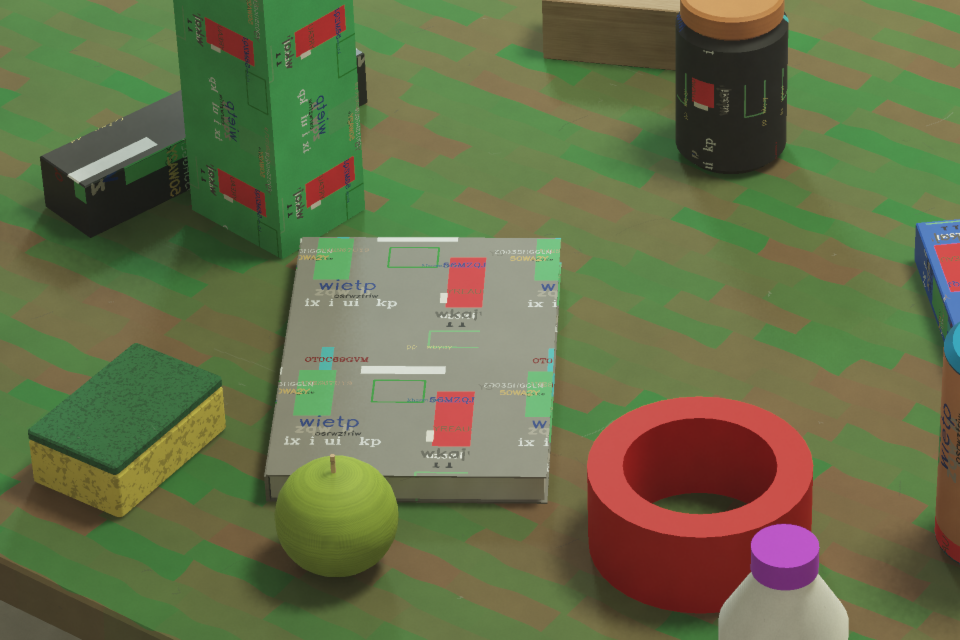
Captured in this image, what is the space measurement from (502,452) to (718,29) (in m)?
0.306

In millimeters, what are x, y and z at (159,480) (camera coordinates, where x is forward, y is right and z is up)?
(1968, -164, -82)

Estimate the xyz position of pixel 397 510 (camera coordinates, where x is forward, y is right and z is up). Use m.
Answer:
(1.899, -0.041, -0.094)

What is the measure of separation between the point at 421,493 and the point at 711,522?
0.558ft

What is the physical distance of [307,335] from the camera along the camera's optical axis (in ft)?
6.701

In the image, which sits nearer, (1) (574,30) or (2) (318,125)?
(2) (318,125)

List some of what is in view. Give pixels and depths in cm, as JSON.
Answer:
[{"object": "sponge", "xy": [127, 429], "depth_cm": 195.4}]

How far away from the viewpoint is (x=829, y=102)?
2.239 metres

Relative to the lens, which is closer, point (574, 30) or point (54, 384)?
point (54, 384)

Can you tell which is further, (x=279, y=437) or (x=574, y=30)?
(x=574, y=30)

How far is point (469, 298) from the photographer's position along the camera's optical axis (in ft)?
6.774

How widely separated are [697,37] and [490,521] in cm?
34.3

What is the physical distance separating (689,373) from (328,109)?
25.1 centimetres

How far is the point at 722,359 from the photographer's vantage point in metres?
2.043

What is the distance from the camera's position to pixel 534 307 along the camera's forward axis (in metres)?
2.056

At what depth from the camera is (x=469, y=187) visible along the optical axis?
7.154 feet

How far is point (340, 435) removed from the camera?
1972 millimetres

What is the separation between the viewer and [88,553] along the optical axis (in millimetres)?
1930
